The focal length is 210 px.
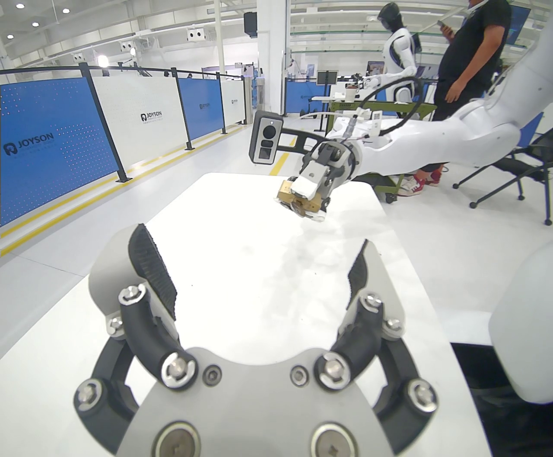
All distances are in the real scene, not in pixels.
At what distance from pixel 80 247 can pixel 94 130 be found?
50.47 inches

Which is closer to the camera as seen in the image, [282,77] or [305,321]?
[305,321]

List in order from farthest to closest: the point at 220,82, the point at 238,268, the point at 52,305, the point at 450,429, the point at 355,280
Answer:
the point at 220,82 > the point at 52,305 > the point at 238,268 > the point at 450,429 > the point at 355,280

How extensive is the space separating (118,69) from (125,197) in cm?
140.9

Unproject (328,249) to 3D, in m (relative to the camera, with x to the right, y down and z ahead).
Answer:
(0.137, 0.037, 0.423)

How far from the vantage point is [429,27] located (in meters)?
3.94

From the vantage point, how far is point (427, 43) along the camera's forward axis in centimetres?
413.2

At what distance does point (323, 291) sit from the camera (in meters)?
0.34

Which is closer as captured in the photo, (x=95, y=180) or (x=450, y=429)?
(x=450, y=429)

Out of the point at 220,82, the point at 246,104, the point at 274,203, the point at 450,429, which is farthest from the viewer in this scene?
the point at 246,104

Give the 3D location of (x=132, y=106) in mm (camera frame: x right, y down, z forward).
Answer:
(-1504, -1445, 2313)

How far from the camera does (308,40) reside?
4.53 m

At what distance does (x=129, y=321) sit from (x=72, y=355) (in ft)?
1.00

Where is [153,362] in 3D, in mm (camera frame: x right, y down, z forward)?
(-32, 39, 59)

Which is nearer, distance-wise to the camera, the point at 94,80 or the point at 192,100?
the point at 94,80

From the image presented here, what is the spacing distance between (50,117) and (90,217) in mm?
878

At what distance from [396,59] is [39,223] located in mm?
3484

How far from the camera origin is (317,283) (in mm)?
351

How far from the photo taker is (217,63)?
4795 millimetres

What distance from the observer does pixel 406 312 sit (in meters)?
0.30

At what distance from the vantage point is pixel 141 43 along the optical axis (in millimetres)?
4391

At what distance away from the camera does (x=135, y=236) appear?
0.304ft

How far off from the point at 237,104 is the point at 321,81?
186.9cm
